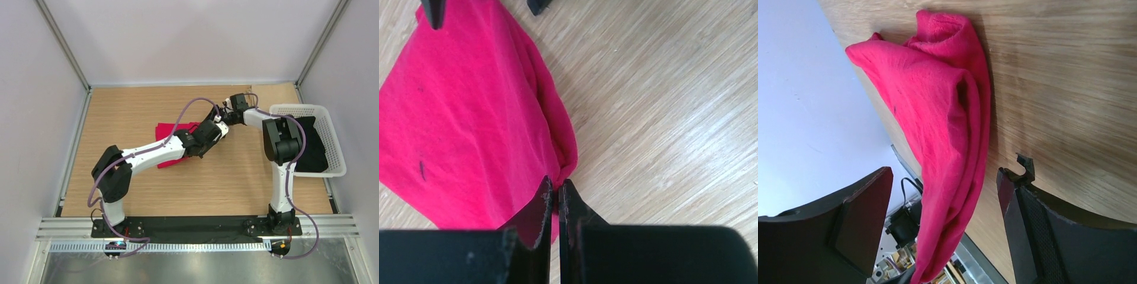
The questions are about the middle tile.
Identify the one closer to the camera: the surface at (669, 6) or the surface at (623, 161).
surface at (669, 6)
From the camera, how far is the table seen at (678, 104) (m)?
0.21
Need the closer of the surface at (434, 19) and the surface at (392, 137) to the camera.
surface at (434, 19)
